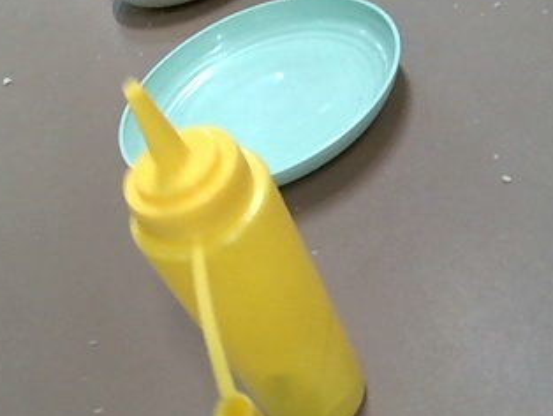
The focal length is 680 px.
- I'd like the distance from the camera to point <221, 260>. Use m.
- Roughly 0.196 meters.
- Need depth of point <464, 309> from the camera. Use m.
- Roughly 0.313 meters.
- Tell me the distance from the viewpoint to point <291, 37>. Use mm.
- Roughly 509 millimeters.
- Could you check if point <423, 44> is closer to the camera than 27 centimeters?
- No.
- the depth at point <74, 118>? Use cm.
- Roughly 55.7 centimeters.
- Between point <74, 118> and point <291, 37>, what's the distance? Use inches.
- Roughly 7.5 inches.
